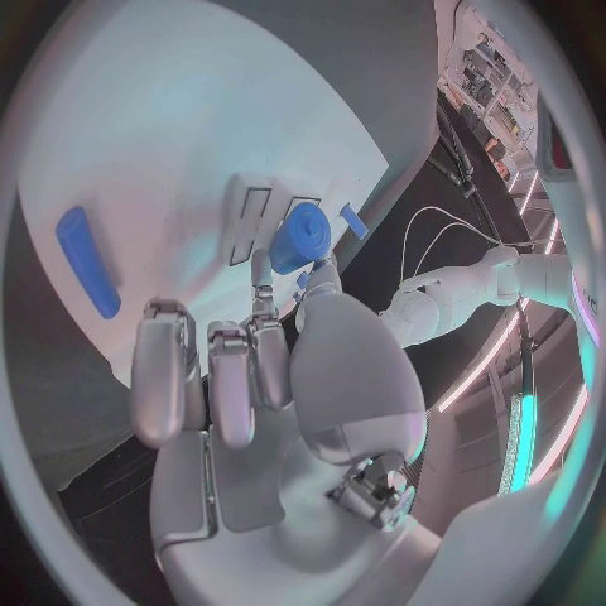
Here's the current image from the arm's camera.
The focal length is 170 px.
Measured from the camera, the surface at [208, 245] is 10.9 centimetres away.
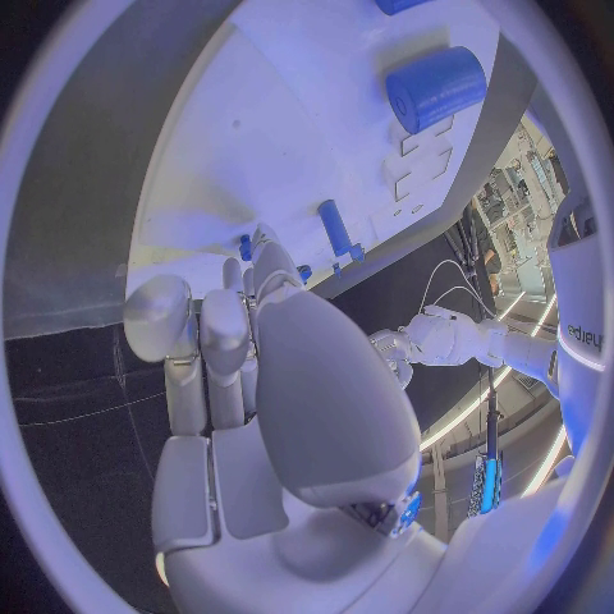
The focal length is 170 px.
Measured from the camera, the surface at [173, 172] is 6.9 centimetres away.
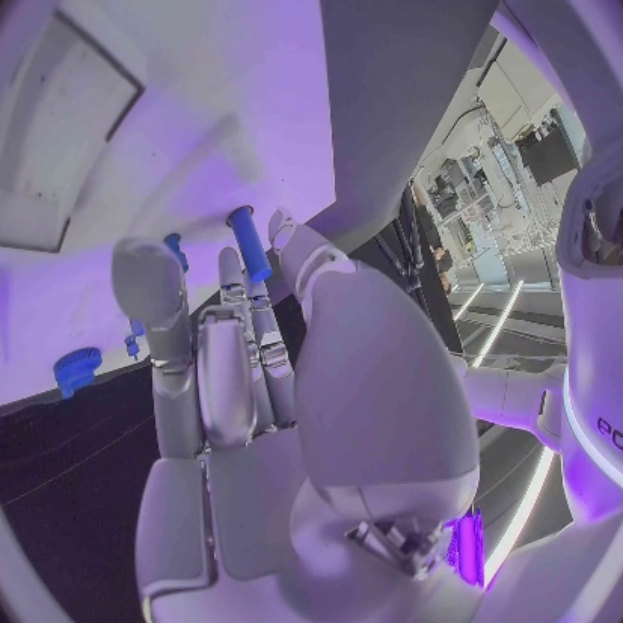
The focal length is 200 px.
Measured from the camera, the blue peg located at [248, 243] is 12.9 centimetres away.
